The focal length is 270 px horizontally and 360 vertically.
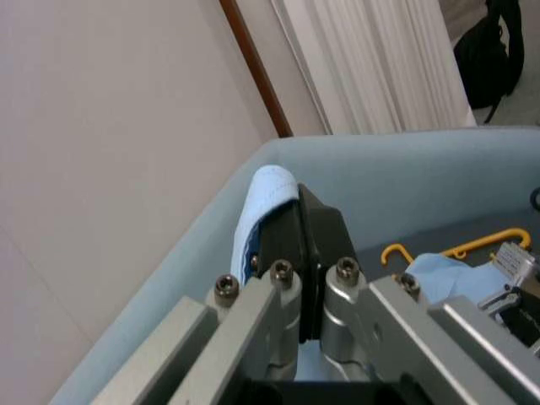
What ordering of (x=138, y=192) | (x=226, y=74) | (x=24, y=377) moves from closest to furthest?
(x=24, y=377)
(x=138, y=192)
(x=226, y=74)

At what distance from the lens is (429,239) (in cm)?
68.5

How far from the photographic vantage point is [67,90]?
0.550m

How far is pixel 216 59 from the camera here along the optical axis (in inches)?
35.24

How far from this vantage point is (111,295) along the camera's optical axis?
0.545 m

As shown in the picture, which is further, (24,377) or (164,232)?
(164,232)

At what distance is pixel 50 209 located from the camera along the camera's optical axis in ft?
1.618

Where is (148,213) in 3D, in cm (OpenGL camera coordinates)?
(-27.7, -1.4, -63.2)

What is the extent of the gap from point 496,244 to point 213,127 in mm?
740

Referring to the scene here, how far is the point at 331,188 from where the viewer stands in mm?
805

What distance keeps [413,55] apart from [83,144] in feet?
3.737

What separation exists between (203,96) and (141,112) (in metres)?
0.213

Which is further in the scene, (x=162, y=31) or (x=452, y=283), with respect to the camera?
(x=162, y=31)

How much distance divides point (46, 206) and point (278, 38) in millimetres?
1002

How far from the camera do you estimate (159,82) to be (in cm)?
71.9

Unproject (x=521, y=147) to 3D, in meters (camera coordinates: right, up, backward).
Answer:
(0.509, 0.087, -0.535)

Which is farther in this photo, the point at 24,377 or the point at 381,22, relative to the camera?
the point at 381,22

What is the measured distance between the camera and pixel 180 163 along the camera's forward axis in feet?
2.378

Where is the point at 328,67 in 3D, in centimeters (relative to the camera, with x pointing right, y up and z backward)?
(27.1, 45.1, -118.7)

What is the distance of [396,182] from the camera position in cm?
69.7

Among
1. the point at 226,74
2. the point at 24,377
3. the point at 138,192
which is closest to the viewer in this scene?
the point at 24,377

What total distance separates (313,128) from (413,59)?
450 mm

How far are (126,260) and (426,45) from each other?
1163 mm
